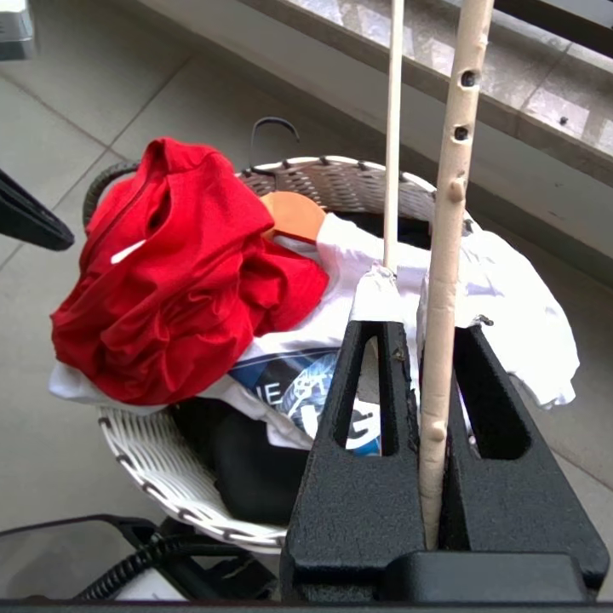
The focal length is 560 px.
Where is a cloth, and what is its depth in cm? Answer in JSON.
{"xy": [186, 288], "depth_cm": 40.6}
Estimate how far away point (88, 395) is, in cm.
48.1
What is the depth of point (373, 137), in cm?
86.3
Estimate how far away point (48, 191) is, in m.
1.016
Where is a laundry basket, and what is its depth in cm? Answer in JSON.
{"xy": [342, 181], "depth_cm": 53.6}
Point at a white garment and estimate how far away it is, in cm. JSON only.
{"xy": [274, 386], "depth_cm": 44.7}
